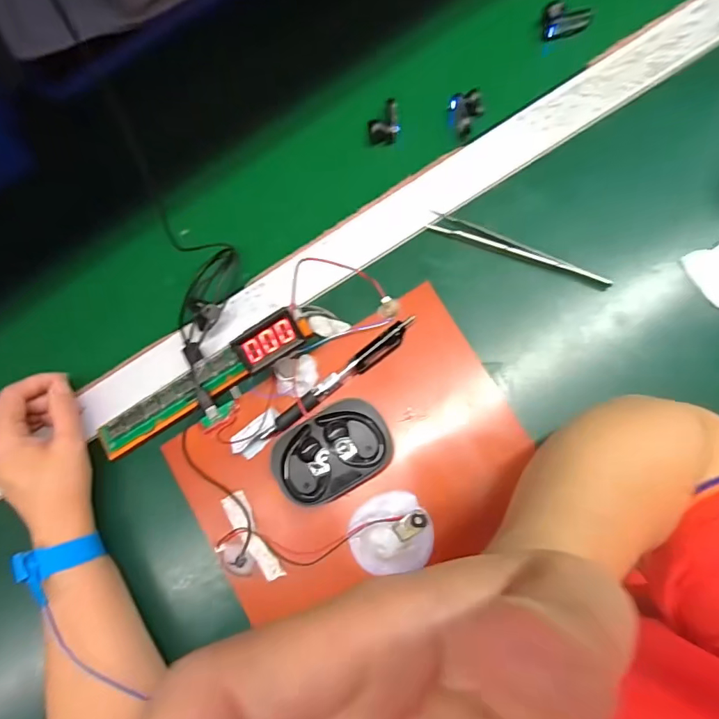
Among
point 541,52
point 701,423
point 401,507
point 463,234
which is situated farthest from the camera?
point 541,52

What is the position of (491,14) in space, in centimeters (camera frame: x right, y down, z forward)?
(10.8, -27.9, 42.8)

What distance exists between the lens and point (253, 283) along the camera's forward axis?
0.40m

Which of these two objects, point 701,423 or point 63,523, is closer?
point 701,423

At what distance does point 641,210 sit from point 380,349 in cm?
22.7

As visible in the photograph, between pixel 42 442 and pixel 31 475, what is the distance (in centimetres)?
2.8

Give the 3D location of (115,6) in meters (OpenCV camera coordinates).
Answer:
(-0.203, -0.285, 0.421)

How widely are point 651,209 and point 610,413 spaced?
0.669 feet

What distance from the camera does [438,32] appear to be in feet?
1.43

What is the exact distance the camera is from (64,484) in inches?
13.24

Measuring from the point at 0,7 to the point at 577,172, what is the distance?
493mm

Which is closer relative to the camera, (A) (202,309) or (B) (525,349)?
(A) (202,309)

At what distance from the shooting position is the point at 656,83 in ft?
1.29

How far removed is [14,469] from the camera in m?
0.32

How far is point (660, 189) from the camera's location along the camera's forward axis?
37.7cm

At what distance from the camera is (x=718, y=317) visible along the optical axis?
34.5cm

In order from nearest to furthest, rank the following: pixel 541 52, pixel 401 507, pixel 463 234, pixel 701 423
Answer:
pixel 701 423 < pixel 401 507 < pixel 463 234 < pixel 541 52

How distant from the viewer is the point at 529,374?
0.39 meters

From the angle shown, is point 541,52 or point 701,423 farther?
point 541,52

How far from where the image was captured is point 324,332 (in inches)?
14.89

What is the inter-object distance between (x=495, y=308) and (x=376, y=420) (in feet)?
0.50

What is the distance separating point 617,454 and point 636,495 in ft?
0.07

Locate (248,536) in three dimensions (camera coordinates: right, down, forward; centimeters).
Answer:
(-8.7, 14.0, 33.4)
